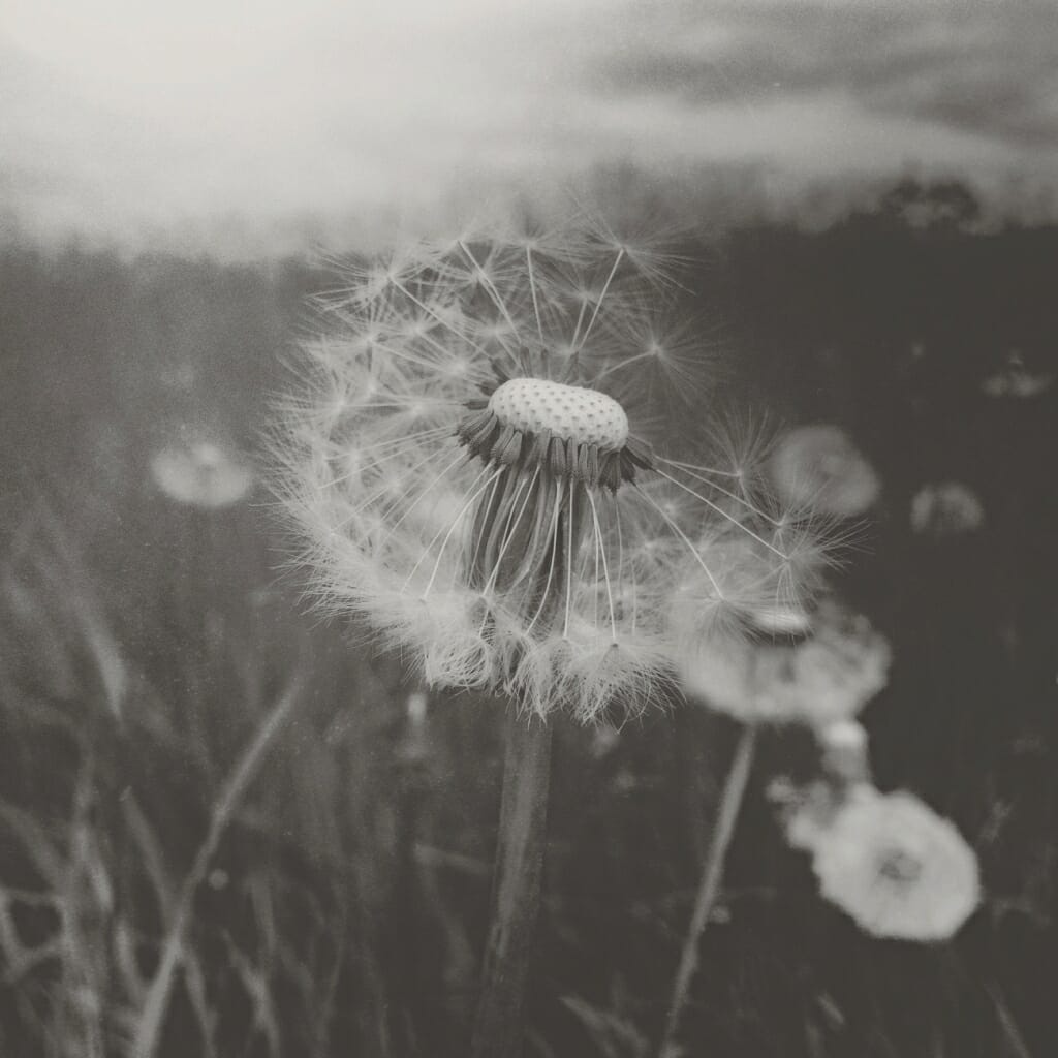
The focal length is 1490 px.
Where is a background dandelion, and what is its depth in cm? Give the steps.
Pixel: (894, 866)
Opposite edges: (795, 821), (972, 912)
Size in pixels = sqrt((972 - 795)^2 + (912 - 821)^2) = 199 px
True size ≈ 4.2 cm
Distance from the camera = focal length * true size / size in pixels = 1490 * 4.2 / 199 = 31.4 cm
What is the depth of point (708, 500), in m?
0.309
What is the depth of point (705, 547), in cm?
30.8
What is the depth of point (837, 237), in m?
0.307
